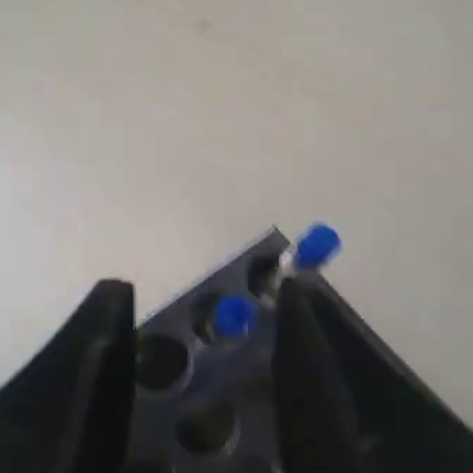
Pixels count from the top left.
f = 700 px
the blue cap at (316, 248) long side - 18mm
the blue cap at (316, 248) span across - 12mm
